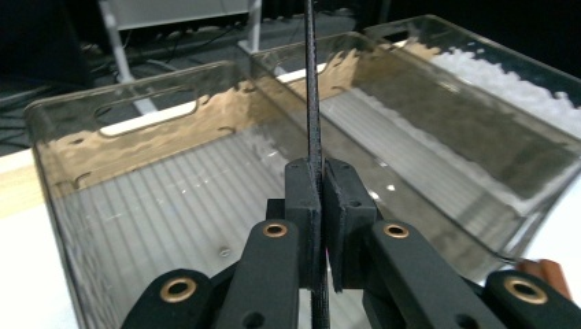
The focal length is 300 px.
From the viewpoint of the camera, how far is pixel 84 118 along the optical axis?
8.69 inches

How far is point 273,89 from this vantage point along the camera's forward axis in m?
0.268

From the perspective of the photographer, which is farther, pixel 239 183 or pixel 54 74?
pixel 54 74

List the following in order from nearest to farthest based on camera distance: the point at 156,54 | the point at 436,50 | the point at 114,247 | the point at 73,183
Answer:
the point at 114,247 < the point at 73,183 < the point at 436,50 < the point at 156,54

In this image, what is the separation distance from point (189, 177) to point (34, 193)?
122 mm

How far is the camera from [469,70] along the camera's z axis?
43.2 centimetres

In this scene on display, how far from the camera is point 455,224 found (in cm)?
17.3

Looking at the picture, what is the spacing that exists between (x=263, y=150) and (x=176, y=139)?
0.274 ft

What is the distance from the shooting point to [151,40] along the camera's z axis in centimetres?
172.9

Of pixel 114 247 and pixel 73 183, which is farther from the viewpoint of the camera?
pixel 73 183

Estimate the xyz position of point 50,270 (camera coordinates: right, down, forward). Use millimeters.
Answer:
(-163, 72, 199)

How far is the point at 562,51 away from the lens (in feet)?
1.959

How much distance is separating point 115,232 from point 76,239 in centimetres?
6.1

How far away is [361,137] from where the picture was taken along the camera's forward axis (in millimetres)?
336

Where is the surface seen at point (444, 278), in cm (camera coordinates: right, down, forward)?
(2.9, 2.2, 5.6)

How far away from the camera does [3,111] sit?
1.232 m

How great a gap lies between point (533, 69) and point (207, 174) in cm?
41.7
